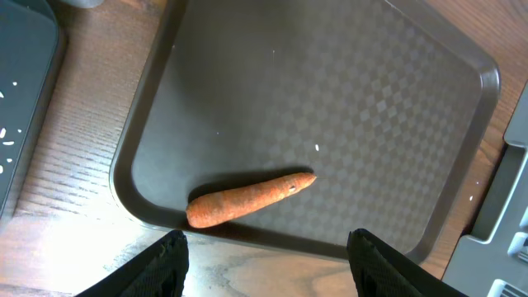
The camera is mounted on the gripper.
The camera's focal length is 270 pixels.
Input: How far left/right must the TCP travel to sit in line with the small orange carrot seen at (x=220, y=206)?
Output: 39 mm left
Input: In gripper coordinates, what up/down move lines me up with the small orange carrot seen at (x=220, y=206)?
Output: 75 mm down
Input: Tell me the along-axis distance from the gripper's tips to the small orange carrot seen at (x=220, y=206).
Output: 115 mm
